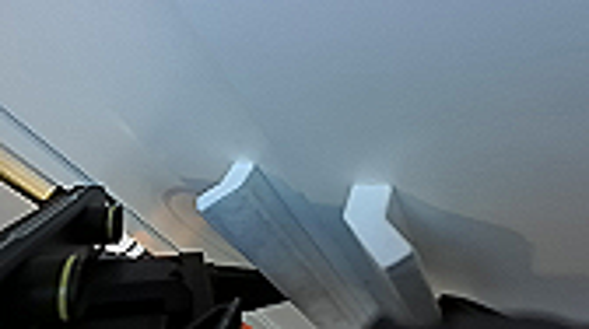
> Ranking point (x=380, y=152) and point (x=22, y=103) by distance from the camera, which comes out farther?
Point (x=22, y=103) is more distant.
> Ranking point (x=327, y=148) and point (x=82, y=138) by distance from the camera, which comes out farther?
Point (x=82, y=138) is more distant.
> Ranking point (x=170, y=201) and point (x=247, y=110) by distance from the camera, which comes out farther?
Point (x=170, y=201) is more distant.
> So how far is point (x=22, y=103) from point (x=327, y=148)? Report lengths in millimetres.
It comes to 249 millimeters.
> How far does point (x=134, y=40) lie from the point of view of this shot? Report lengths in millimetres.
It's 116 millimeters away.
